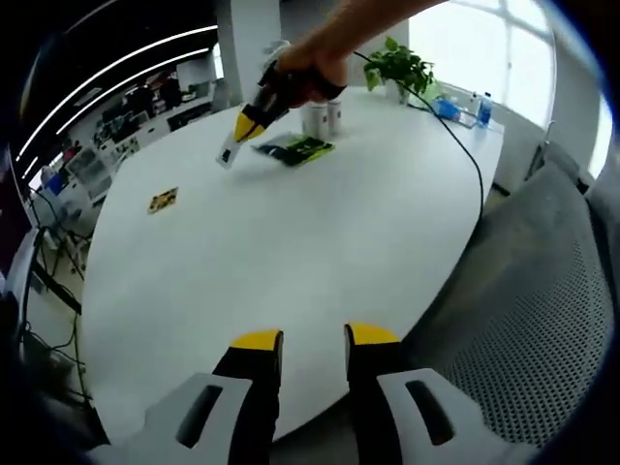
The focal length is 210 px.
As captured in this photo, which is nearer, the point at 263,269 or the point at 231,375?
the point at 231,375

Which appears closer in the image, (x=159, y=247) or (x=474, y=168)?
(x=159, y=247)

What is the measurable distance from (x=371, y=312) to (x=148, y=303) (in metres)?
0.25

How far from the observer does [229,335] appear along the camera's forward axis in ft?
0.52

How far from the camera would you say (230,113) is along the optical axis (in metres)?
0.78

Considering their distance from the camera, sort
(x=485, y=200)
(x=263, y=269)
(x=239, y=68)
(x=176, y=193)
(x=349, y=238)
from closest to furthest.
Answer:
(x=263, y=269), (x=349, y=238), (x=485, y=200), (x=176, y=193), (x=239, y=68)

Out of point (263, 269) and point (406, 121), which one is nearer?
point (263, 269)

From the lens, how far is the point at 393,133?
0.47 meters

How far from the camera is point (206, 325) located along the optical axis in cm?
16.3

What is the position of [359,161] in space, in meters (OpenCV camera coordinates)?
(0.085, -0.131, 0.355)

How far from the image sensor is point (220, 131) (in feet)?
1.91

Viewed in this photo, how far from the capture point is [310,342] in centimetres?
15.4

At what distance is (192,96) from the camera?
3.04 metres

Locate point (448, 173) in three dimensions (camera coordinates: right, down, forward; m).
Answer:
(0.263, -0.115, 0.327)

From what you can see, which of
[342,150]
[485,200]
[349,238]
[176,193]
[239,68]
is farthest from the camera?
[239,68]

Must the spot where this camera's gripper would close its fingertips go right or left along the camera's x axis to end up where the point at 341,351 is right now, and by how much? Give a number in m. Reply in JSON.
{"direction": "right", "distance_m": 0.025}

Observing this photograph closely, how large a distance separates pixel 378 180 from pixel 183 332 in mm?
332

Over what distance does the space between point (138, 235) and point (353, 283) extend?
34.6 cm

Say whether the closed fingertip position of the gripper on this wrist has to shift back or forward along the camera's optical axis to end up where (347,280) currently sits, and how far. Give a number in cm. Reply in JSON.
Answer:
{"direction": "forward", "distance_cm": 6.9}

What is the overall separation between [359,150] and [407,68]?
808 mm

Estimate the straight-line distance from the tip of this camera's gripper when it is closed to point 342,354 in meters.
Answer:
0.06

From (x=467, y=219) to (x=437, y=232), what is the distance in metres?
0.07

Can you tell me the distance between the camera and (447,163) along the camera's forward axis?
358 mm

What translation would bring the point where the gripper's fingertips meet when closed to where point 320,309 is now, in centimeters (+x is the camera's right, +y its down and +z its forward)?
(0.8, 1.8, 5.0)

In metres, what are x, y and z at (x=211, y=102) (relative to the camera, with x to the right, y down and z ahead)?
(-1.155, -1.481, 1.774)

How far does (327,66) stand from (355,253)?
0.768 feet

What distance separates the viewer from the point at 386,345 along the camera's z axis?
0.08m
